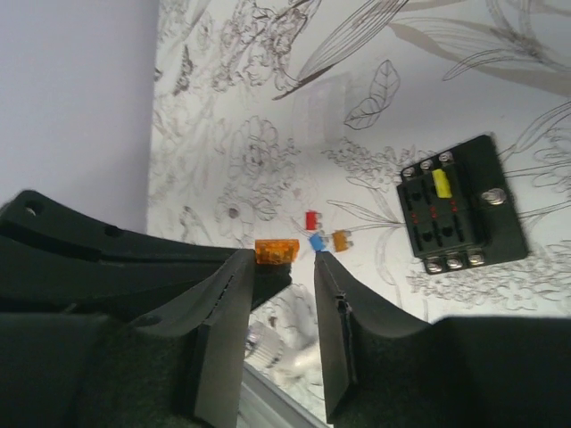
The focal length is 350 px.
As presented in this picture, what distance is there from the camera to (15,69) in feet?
1.908

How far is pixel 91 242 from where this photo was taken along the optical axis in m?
0.151

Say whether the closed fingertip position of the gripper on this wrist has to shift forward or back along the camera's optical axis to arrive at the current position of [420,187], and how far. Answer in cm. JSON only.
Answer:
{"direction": "forward", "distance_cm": 10.4}

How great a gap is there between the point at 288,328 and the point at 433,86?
0.921ft

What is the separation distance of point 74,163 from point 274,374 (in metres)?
0.557

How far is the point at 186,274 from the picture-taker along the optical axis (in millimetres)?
150

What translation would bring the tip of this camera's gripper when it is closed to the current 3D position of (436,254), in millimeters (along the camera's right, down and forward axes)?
(112, 10, 101)

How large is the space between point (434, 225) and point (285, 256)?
0.454ft

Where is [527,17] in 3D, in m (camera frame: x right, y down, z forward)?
(0.152, -0.126, 0.220)

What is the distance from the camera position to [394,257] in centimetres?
29.1

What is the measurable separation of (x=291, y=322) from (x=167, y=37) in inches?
22.65

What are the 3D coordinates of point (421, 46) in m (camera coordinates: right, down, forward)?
(0.105, -0.133, 0.273)

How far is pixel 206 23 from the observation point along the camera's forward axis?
53.8 centimetres

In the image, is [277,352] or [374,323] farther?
[277,352]

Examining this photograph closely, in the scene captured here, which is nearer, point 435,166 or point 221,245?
point 435,166

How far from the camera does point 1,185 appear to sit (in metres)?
0.592

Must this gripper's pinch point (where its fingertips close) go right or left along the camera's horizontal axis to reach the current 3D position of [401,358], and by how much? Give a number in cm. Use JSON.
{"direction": "right", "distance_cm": 2.0}

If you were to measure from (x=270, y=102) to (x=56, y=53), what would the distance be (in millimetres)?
463

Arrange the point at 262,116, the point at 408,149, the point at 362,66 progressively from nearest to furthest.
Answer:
the point at 408,149
the point at 362,66
the point at 262,116

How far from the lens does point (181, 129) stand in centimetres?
60.2

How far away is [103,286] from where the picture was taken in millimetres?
138

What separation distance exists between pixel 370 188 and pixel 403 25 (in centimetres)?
13.6

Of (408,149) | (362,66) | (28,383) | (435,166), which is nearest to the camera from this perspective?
(28,383)

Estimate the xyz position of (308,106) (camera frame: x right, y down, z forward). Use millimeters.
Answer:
(21, -115, 368)

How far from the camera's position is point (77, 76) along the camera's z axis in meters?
0.637

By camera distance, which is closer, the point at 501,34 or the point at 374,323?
the point at 374,323

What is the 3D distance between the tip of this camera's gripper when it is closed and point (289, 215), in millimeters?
242
